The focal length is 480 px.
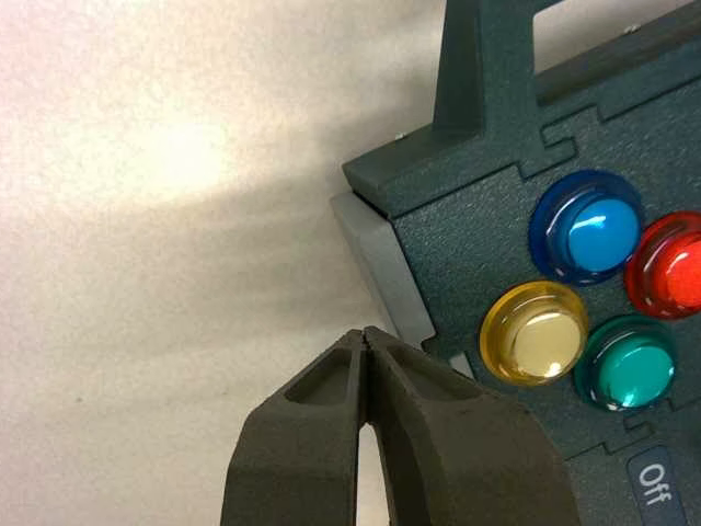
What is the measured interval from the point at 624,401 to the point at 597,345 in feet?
0.063

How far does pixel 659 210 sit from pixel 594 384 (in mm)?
54

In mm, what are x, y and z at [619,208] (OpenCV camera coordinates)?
(71, -14, 128)

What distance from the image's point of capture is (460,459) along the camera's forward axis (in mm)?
72

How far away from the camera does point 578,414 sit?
154mm

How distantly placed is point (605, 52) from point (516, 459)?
5.37 inches

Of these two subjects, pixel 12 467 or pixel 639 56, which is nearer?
pixel 639 56

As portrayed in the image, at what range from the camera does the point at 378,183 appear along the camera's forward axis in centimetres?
12.8

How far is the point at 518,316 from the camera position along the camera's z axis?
0.133m

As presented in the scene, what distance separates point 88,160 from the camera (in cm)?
18.9

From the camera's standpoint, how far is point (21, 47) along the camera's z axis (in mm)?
175

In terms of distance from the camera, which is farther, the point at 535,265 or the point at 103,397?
the point at 103,397

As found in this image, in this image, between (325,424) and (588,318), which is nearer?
(325,424)

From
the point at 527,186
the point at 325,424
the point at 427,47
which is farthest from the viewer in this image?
the point at 427,47

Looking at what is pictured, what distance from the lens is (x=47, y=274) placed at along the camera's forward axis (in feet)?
0.650

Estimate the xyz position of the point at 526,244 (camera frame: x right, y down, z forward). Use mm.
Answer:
(49, -5, 135)

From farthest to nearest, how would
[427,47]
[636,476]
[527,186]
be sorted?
[427,47]
[636,476]
[527,186]

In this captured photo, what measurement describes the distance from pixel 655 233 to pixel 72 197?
0.689ft

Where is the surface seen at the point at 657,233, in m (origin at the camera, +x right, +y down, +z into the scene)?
(0.087, -0.008, 0.137)

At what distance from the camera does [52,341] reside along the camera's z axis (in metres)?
0.206

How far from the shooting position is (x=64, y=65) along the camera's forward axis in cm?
17.9

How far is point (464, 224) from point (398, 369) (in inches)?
1.90

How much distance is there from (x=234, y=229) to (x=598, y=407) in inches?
5.99
